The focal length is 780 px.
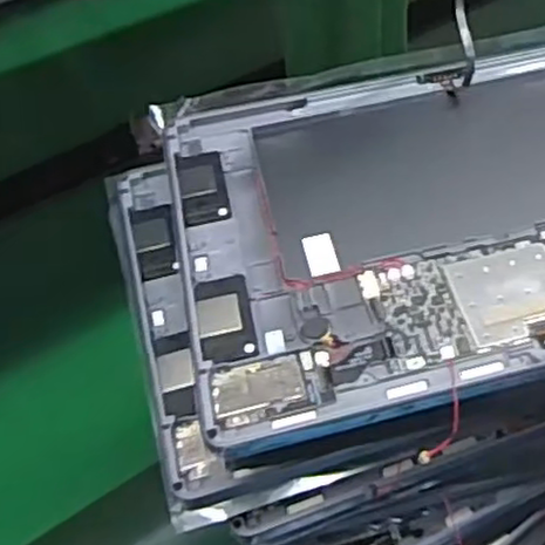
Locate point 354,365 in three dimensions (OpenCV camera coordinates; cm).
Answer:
(2.7, 3.0, 25.5)

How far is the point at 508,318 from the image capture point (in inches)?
10.07

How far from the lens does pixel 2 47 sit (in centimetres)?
104.6

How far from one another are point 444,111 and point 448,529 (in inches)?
7.29

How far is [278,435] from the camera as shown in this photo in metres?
0.25

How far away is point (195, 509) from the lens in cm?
26.9

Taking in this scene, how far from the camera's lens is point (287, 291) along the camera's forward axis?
281 millimetres

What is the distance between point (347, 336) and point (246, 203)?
0.08 metres

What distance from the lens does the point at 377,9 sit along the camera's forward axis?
34.5 centimetres

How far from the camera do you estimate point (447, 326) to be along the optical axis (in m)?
0.26

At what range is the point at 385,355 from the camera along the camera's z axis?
0.26 m

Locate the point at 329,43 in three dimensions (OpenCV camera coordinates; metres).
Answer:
(0.027, -0.102, 0.350)

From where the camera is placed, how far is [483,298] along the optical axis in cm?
26.2

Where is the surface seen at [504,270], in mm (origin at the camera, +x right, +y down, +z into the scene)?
(83, -1, 269)
